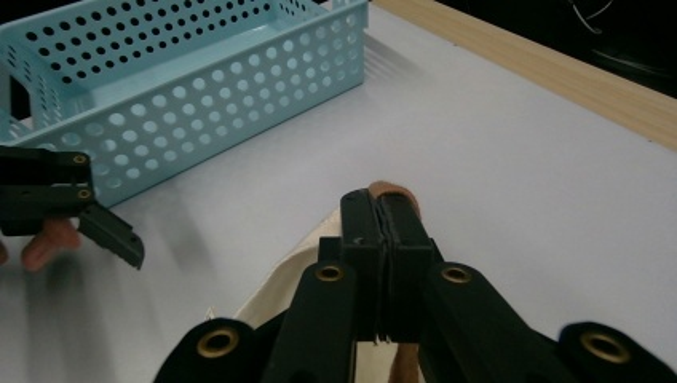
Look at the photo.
camera range to the spot at (339,86)	33.3 centimetres
greater camera distance (the spot at (364,324), the spot at (66,146))	the spot at (66,146)
viewer distance to the spot at (417,240)	7.7 centimetres
camera proximity the spot at (532,59) vs the spot at (130,216)	the spot at (130,216)
distance the spot at (417,240) to the spot at (532,59)	39.2 centimetres
viewer distance to the spot at (377,252)	7.6 centimetres
